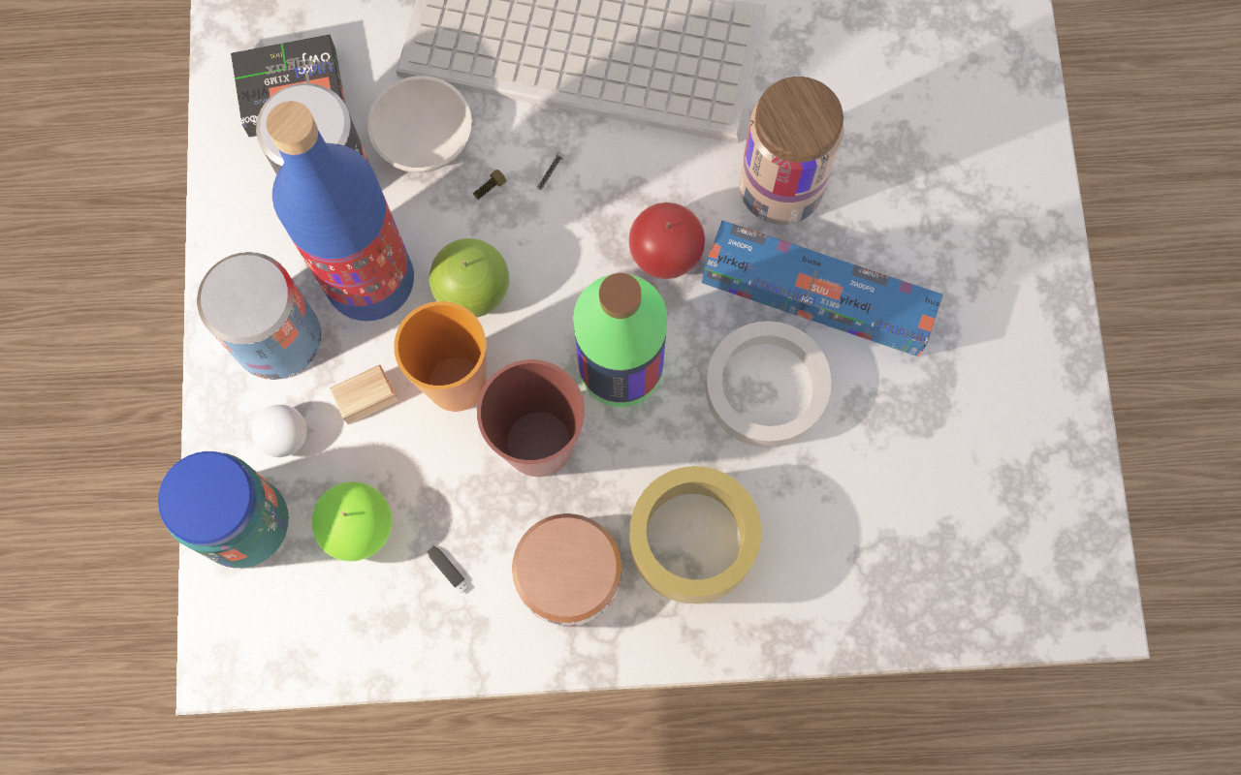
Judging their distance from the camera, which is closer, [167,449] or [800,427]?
[800,427]

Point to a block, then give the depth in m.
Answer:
(364,394), 1.177 m

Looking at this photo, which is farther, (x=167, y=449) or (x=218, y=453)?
(x=167, y=449)

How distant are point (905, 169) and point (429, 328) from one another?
0.43 metres

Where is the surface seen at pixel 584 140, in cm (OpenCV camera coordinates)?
(-3.1, -21.3, 126.0)

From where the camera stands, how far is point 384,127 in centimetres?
125.0

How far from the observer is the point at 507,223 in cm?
124.0

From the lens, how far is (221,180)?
1251 mm

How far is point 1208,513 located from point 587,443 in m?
1.06

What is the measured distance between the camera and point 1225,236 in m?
1.99

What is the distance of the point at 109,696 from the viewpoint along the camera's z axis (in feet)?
6.01

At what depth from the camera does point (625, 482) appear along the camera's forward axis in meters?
1.18

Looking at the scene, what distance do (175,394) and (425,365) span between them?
34.18 inches

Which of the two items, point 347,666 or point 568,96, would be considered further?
point 568,96

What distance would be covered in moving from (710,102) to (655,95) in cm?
4.7

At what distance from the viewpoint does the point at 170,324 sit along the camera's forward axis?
195.9cm

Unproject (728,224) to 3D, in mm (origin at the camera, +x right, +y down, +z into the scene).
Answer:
(89, -134, 1201)

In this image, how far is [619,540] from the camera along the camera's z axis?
3.837 ft
